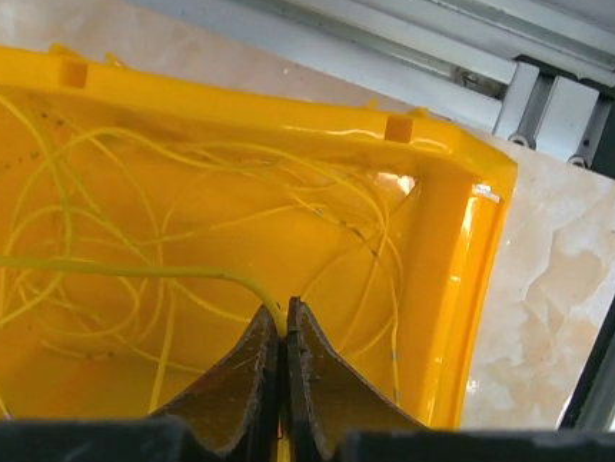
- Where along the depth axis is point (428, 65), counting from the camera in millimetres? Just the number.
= 250
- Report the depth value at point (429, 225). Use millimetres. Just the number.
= 216
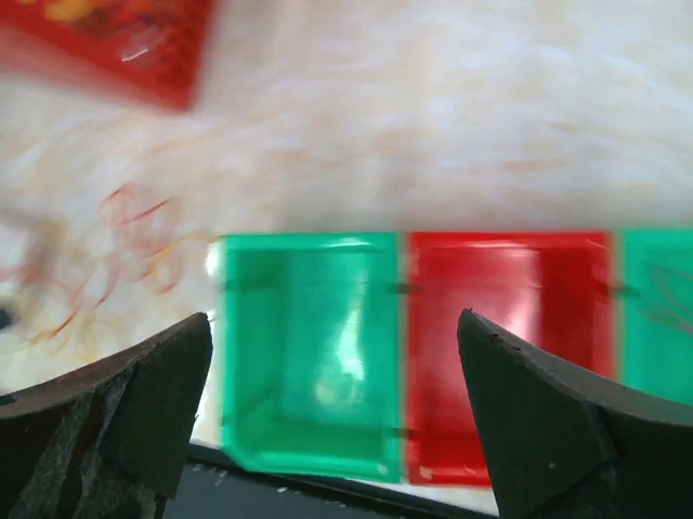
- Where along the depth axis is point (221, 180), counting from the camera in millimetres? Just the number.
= 369
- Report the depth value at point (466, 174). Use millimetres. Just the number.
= 329
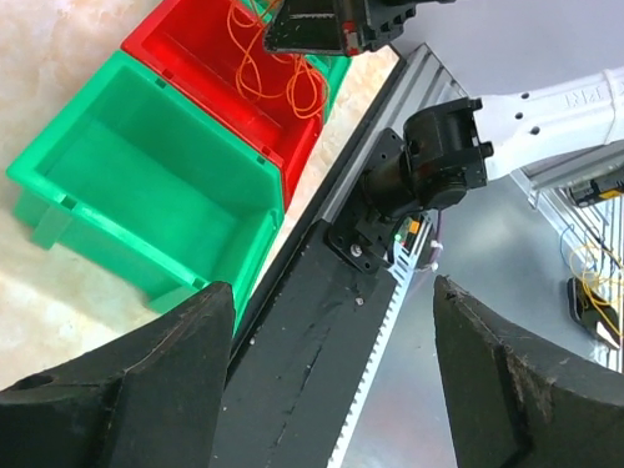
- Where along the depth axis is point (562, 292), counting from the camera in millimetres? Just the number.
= 746
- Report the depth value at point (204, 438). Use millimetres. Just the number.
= 118
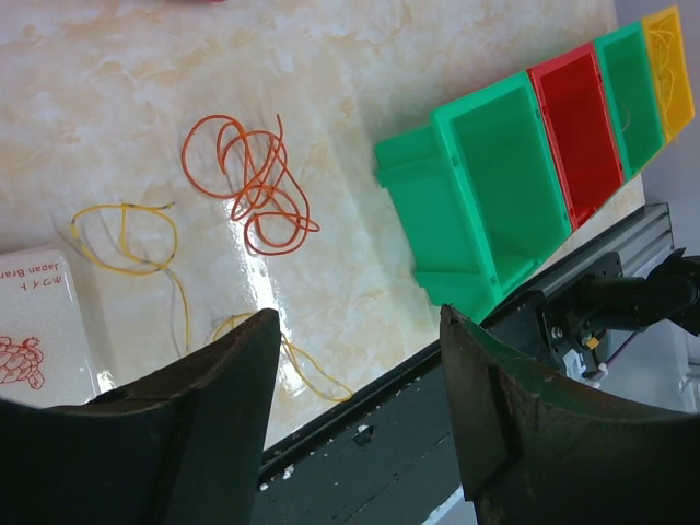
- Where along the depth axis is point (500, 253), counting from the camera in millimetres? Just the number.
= 417
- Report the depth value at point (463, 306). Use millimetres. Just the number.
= 341
